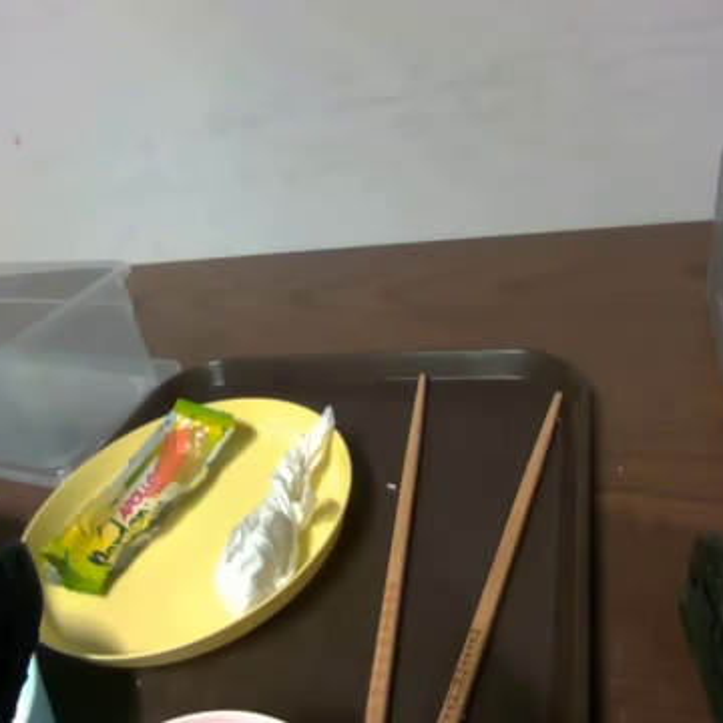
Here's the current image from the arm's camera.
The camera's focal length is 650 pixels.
- Do I correct left or right to get aligned with the black tray at [288, 673]?
- Left.
- How far does the hand have to reach forward to get level with the black tray at [288, 673]? Report lengths in metres. A rough figure will do.
- 0.12 m.
- How far do you have to raise or lower the gripper, in its own frame, to point straight at the black tray at [288, 673]? Report lengths in metres. A rough figure will do.
- 0.16 m down.
